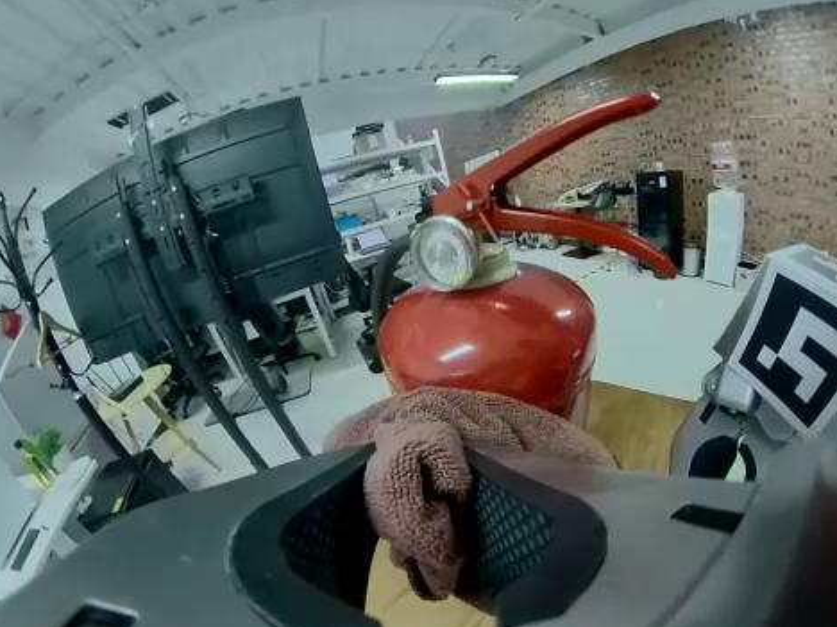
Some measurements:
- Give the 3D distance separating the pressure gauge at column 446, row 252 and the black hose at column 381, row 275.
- 8.7 centimeters
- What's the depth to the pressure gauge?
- 12.0 centimeters
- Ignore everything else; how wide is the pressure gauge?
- 3.1 centimeters
